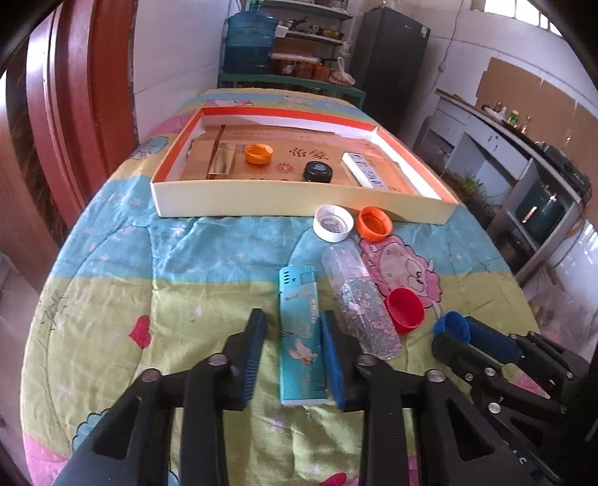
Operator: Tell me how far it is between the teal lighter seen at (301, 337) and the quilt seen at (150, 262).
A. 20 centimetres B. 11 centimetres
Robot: B. 11 centimetres
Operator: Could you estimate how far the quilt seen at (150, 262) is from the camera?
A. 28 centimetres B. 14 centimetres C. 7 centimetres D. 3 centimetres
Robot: B. 14 centimetres
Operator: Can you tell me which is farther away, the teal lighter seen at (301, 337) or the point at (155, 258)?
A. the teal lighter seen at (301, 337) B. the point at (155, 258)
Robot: B. the point at (155, 258)
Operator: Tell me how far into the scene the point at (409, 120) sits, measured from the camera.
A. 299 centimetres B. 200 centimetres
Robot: B. 200 centimetres
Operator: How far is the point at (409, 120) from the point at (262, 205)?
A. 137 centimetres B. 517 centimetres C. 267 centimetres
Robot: C. 267 centimetres
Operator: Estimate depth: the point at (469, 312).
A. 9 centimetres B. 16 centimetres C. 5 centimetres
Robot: B. 16 centimetres
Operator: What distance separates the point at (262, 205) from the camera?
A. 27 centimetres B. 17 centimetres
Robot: B. 17 centimetres
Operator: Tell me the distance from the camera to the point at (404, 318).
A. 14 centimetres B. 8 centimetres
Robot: A. 14 centimetres
